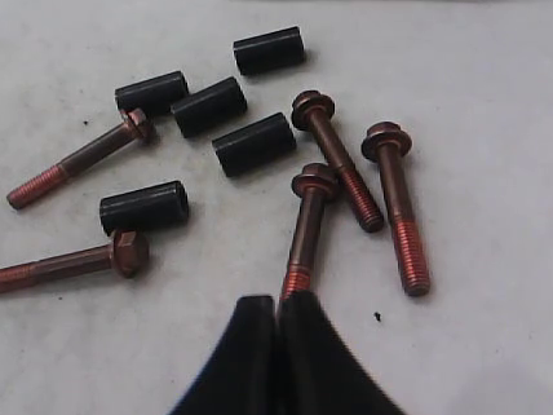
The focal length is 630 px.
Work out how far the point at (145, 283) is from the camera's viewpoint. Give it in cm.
25.2 centimeters
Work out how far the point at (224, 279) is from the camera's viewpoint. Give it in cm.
24.5 centimeters
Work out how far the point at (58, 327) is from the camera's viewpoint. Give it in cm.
24.8 centimeters
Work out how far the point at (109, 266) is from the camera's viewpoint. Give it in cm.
25.0 centimeters
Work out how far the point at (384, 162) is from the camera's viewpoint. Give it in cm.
25.0 centimeters
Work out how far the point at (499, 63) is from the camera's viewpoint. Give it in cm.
28.4 centimeters
